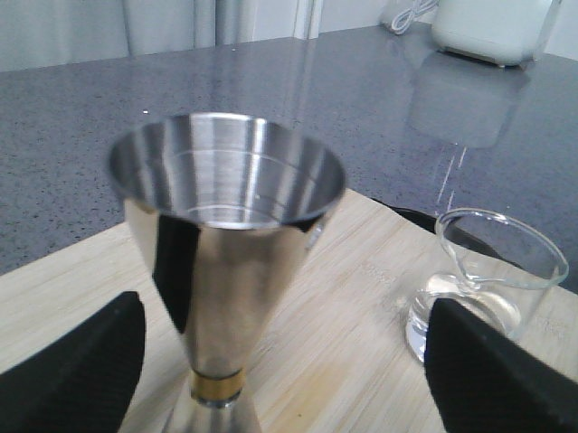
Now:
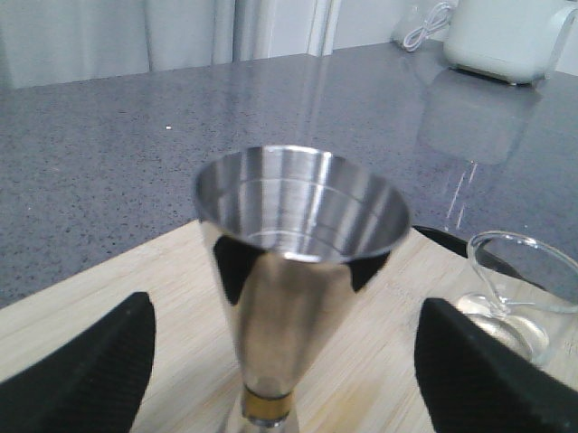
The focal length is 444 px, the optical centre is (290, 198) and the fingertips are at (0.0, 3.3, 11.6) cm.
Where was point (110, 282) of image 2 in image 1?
[74, 266]
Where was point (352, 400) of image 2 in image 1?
[320, 380]
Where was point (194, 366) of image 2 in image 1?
[157, 350]
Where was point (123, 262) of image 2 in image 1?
[88, 246]
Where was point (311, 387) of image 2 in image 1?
[277, 369]
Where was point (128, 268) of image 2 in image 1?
[94, 252]
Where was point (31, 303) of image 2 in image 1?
out of view
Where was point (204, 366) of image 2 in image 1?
[168, 350]
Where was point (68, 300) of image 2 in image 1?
[29, 285]
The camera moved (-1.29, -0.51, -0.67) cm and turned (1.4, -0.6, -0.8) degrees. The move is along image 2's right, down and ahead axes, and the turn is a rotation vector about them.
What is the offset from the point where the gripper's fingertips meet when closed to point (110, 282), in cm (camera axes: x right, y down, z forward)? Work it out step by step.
Match in image 1: (74, 266)
Lens distortion: small
With the camera's turn undone = (74, 266) rotated by (-1.4, 0.6, 0.8) degrees = (78, 274)
Parallax in x = 78 - 110 = -32 px
Pixels from centre = 78 - 290 = -212 px
Depth = (focal length * move right - pixels from centre * move ahead) / parallax = (444 * (-1.29) - (-212) * (-0.67)) / (-32) = (-572.76 - 142.04) / (-32) = -714.8 / (-32) = 22.3 cm
Right of the camera = (x - centre x) * depth / focal length = (110 - 290) * 22.3 / 444 = -9.0 cm
Down from the camera = (y - centre y) * depth / focal length = (282 - 198) * 22.3 / 444 = 4.2 cm
Offset = (right, down, depth) - fingertips = (-9.0, 4.2, 22.3) - (0.0, 3.3, 11.6) = (-9.0, 0.9, 10.7) cm
Between the fingers? no
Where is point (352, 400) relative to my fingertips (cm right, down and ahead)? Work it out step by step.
Match in image 1: (320, 380)
Lens distortion: small
With the camera's turn undone = (320, 380) rotated by (-1.4, 0.6, 0.8) degrees = (322, 393)
Parallax in x = 322 - 352 = -30 px
Pixels from centre = 322 - 290 = 32 px
Depth = (focal length * move right - pixels from centre * move ahead) / parallax = (444 * (-1.29) - 32 * (-0.67)) / (-30) = (-572.76 - (-21.44)) / (-30) = -551.32 / (-30) = 18.4 cm
Right of the camera: about 2.6 cm
Down from the camera: about 8.2 cm
Offset = (right, down, depth) - fingertips = (2.6, 8.2, 18.4) - (0.0, 3.3, 11.6) = (2.6, 4.9, 6.8) cm
Between the fingers? no
